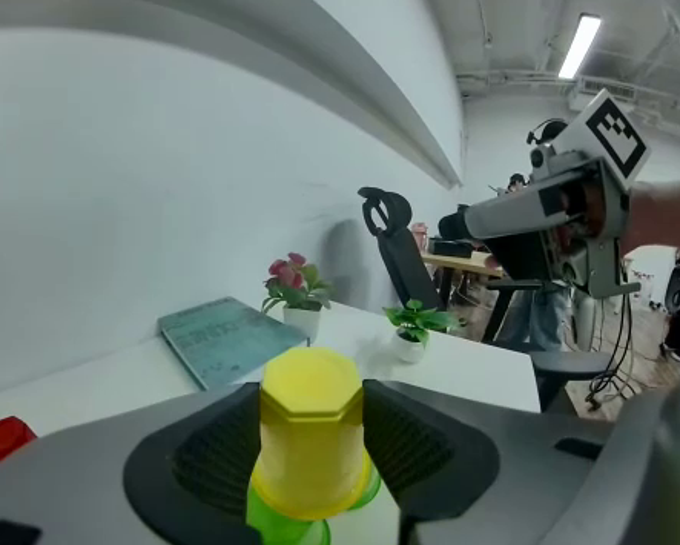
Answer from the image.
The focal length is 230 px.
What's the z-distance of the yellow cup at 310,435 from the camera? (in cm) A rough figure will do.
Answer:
8cm
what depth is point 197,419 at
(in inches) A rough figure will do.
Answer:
2in
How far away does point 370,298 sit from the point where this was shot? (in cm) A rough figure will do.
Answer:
125cm
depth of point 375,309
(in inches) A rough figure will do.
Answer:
53in
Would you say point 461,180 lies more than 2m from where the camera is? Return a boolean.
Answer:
true
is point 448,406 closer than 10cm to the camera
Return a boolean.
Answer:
true
